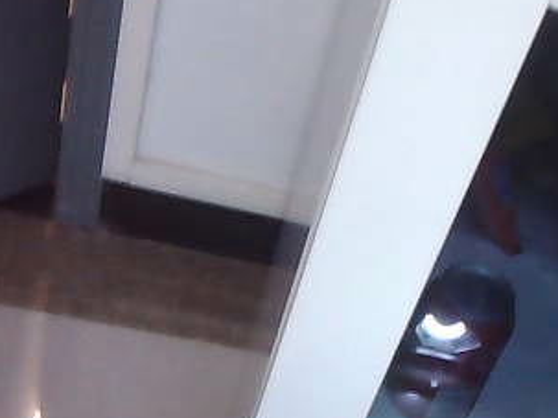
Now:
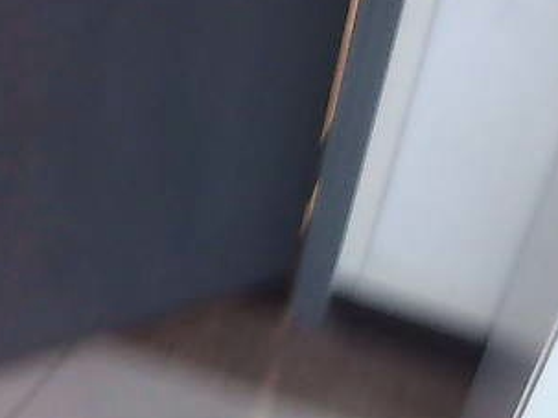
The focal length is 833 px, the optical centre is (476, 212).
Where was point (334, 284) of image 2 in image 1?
[105, 170]
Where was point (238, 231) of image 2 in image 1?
out of view
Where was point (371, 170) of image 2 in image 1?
[130, 48]
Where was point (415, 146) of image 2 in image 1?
[179, 18]
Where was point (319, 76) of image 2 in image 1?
out of view
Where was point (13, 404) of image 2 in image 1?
out of view
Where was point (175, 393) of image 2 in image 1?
out of view
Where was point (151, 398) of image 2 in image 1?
out of view
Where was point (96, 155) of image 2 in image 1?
out of view
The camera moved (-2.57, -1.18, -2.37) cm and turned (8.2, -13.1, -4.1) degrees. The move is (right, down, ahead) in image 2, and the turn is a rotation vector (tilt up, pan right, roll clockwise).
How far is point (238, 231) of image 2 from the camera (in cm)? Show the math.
Match in image 1: out of view, so can't triangulate
Estimated depth ≈ 130.4 cm
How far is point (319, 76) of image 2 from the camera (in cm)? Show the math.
Match in image 1: out of view, so can't triangulate
Estimated depth ≈ 122.3 cm
